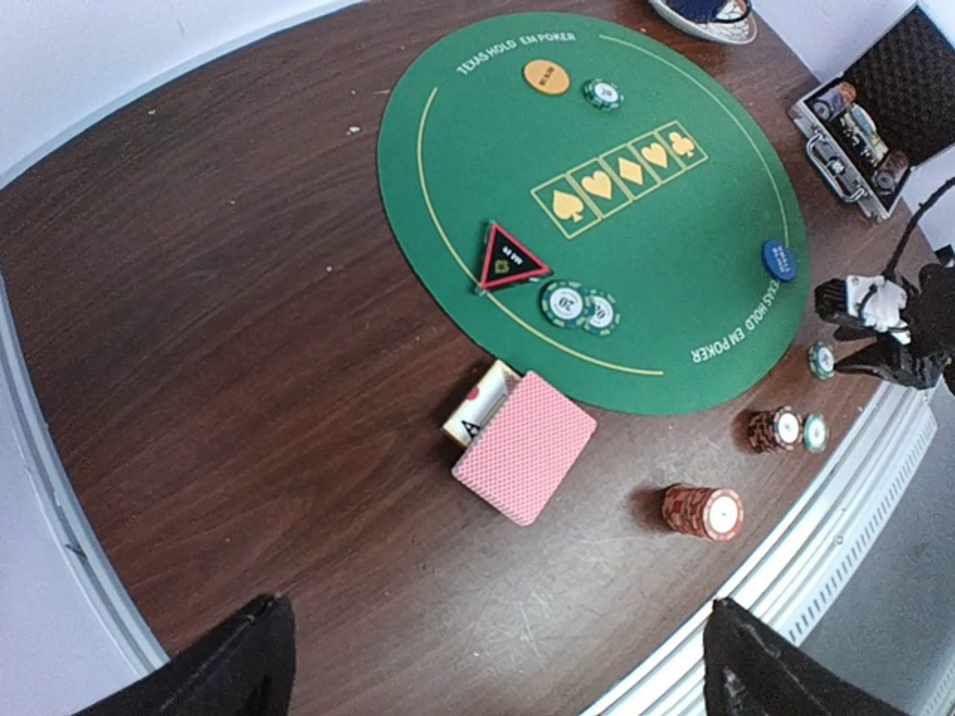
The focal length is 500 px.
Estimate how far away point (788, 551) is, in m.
0.41
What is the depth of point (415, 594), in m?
0.34
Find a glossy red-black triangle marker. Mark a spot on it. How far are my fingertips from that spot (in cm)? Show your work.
Where the fingertips would meet: at (495, 632), depth: about 9.3 cm
Glossy red-black triangle marker: at (512, 264), depth: about 39.7 cm
Ahead = object depth - fingertip depth = 39.7 - 9.3 = 30.4 cm
Right of the fingertips: about 1.7 cm
Down from the fingertips: about -14.0 cm
Total distance = sqrt(ahead^2 + right^2 + down^2) = sqrt(30.4^2 + 1.7^2 + (-14.0)^2) = 33.5 cm
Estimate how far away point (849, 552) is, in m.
0.42
